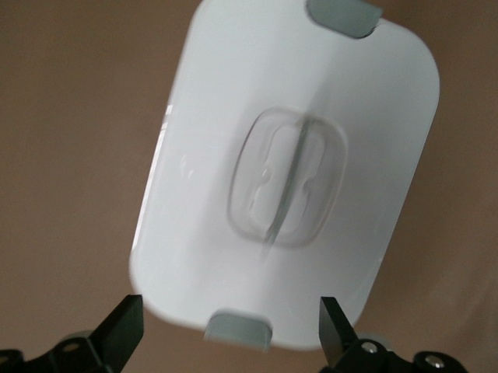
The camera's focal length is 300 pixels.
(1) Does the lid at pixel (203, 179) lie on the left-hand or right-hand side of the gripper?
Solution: left
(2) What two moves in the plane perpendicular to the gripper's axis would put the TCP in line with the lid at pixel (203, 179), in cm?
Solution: 3.3 cm left; 6.2 cm up
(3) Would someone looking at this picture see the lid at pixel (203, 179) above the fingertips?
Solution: yes
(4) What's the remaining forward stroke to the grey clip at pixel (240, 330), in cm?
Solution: 12.2 cm
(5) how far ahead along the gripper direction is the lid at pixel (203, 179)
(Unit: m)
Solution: 0.112 m
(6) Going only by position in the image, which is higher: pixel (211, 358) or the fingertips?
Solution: the fingertips
